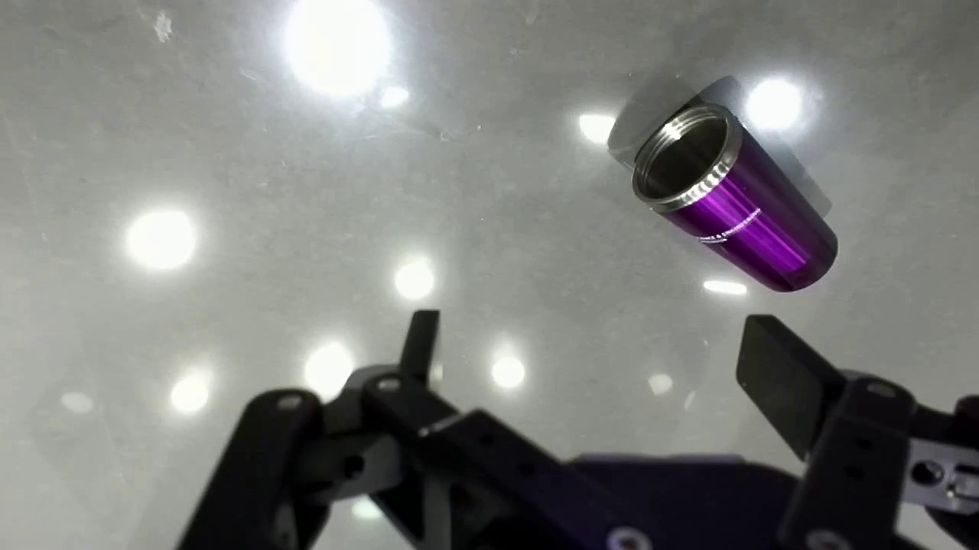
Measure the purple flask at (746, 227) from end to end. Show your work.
Physical span ≈ 17.1 cm
Edges: (661, 127), (799, 289)
Span in pixels = √((799 − 661)² + (289 − 127)²) = 213 px
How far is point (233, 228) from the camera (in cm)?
47.0
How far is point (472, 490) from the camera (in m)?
0.09
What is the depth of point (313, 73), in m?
0.40
